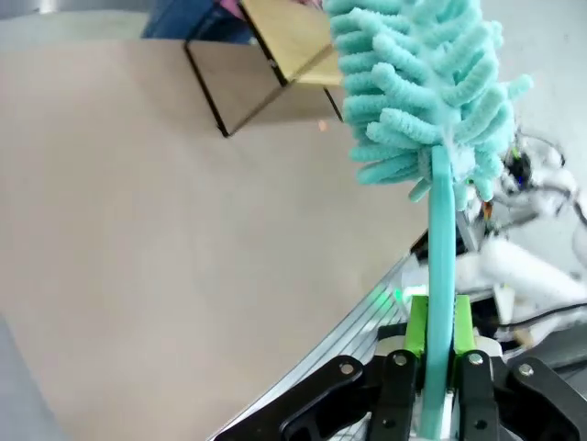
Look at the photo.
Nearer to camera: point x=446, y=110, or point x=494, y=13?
point x=446, y=110
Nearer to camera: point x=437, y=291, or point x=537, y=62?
point x=437, y=291
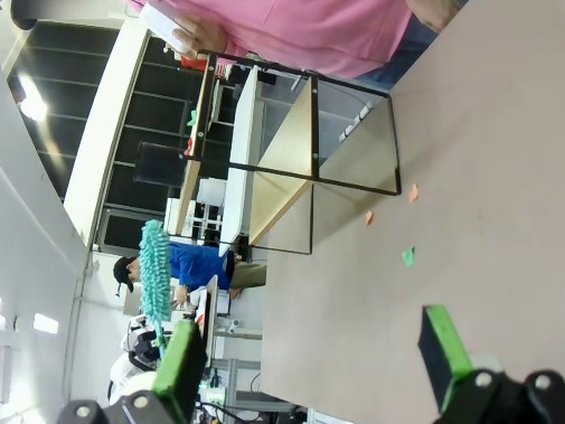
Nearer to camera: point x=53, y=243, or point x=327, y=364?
point x=327, y=364
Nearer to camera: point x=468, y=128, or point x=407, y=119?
point x=468, y=128
